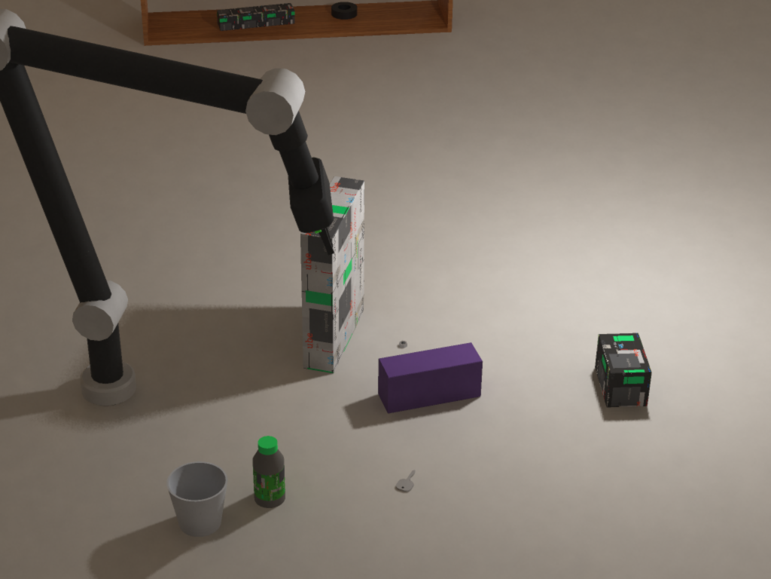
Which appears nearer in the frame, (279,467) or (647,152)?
(279,467)

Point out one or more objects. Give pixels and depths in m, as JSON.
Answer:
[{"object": "box", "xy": [333, 279], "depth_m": 2.653}, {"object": "bottle", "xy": [269, 473], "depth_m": 2.427}]

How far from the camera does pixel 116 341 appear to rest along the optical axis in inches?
103.73

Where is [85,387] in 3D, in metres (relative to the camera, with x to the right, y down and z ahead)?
(-0.504, 0.164, 2.663)

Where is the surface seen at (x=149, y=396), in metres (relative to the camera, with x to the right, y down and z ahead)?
(-0.401, 0.182, 2.694)

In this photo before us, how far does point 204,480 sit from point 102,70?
639mm

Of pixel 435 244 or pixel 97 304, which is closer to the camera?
pixel 97 304

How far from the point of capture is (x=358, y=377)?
2747 millimetres

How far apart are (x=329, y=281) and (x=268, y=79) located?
469 millimetres

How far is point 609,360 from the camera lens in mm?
2672

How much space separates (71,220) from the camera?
8.210 ft

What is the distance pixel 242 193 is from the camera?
326.0 centimetres

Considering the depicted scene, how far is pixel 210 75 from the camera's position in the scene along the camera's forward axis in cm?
229.5

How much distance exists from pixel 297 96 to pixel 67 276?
88.7 centimetres

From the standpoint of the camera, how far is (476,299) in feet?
9.673

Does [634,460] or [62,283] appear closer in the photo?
[634,460]

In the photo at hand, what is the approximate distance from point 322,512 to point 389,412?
267 mm

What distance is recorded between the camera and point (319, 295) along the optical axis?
2.669m
